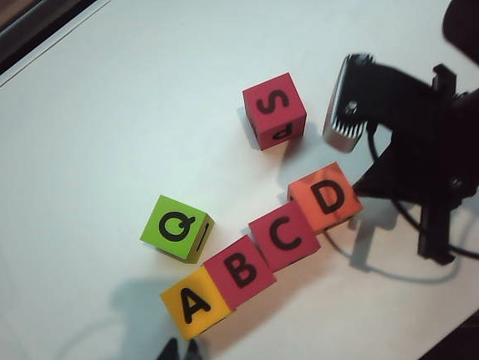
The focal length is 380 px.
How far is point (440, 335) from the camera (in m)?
0.358
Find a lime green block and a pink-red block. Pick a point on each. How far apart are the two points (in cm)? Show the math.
Lime green block: at (179, 228), depth ≈ 36.7 cm
Pink-red block: at (275, 112), depth ≈ 37.7 cm
Difference in the image plane ≈ 14.8 cm
Depth difference = 37.7 - 36.7 = 1.0 cm
Total distance = sqrt(difference in the image plane^2 + depth difference^2) = sqrt(14.8^2 + 1.0^2) = 14.8 cm
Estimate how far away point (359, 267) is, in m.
0.381
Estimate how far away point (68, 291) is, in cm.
42.2
